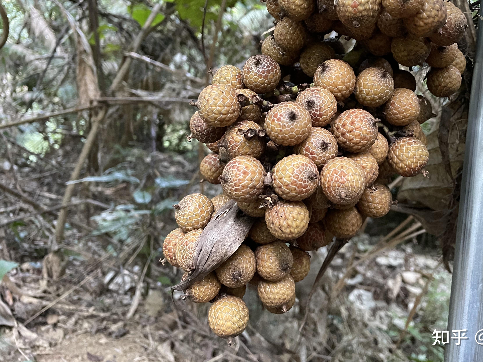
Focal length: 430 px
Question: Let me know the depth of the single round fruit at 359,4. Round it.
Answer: 20 centimeters

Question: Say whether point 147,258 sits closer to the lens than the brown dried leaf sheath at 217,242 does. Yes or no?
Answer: No

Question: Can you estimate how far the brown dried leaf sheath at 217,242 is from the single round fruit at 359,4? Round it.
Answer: 13 centimeters

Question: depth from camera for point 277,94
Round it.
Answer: 23 centimeters

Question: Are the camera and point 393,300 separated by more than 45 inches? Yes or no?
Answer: No

